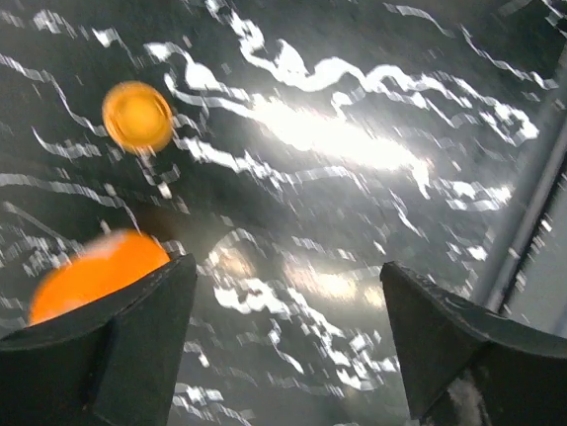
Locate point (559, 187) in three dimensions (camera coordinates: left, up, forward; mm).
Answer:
(-230, 21, 310)

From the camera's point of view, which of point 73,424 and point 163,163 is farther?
point 163,163

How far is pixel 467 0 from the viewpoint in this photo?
0.269 meters

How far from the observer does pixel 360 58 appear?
0.268m

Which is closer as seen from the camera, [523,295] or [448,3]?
[448,3]

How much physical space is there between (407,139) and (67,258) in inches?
10.20

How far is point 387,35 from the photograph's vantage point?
26.7 cm

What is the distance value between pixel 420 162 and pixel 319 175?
79mm

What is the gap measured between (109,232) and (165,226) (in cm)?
3.8

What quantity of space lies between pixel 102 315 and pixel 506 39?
31.9cm

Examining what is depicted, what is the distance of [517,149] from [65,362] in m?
0.331

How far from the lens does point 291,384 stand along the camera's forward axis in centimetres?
31.8

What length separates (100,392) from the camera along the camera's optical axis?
79 mm

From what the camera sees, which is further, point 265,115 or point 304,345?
point 304,345

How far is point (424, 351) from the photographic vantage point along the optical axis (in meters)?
0.115

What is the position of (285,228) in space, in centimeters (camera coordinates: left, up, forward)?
(-0.2, -1.2, 28.8)

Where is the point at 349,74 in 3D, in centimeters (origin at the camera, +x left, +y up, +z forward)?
(-4.6, 9.7, 27.0)

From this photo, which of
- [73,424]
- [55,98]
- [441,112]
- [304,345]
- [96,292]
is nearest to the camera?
[73,424]

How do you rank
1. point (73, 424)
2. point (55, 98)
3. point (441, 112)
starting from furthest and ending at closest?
point (441, 112) > point (55, 98) > point (73, 424)

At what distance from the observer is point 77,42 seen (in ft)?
0.804

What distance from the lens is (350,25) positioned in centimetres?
26.3

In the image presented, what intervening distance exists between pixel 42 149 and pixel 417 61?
263 millimetres

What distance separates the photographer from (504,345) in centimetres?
7.5
